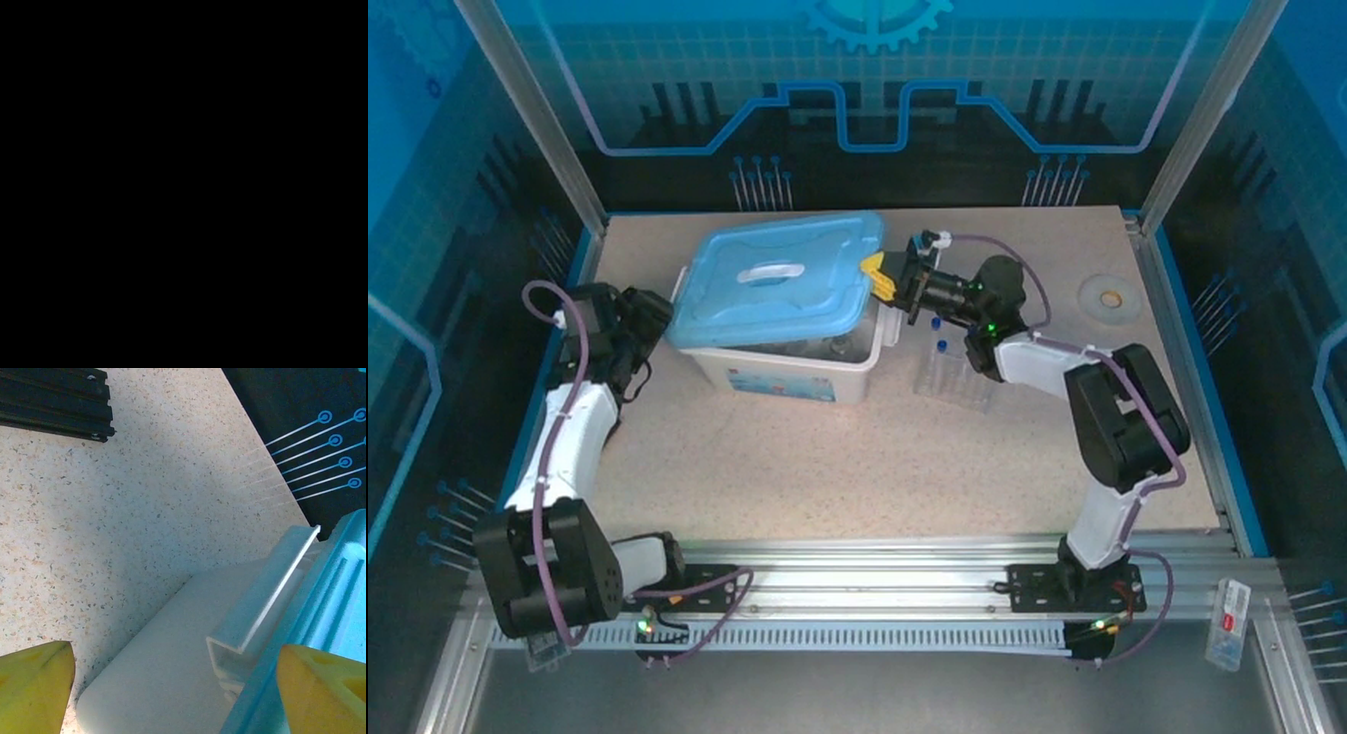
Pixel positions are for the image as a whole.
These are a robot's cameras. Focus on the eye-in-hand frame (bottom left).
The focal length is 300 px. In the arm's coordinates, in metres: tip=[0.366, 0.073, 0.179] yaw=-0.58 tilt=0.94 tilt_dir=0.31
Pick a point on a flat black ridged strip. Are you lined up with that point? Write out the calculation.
Flat black ridged strip: pixel (26, 402)
Spot straight below the gripper: (29, 630)
Gap right in the picture ≈ -0.022 m
Gap up in the picture ≈ 0.173 m
Picture right, in the arm's axes = (cos(yaw), sin(yaw)) = (cos(-0.58), sin(-0.58)) = (0.836, -0.548)
Picture up, in the arm's axes = (-sin(yaw), cos(yaw)) = (0.548, 0.836)
Move = gap right × picture right + gap up × picture up = -0.022 × (0.836, -0.548) + 0.173 × (0.548, 0.836) = (0.076, 0.157) m
New position = tip + move = (0.366, 0.073) + (0.076, 0.157) = (0.442, 0.230) m
Length of the move = √(0.076² + 0.157²) = 0.174 m
Lined up (within 0.02 m)? 0.174 ≥ 0.02, so no
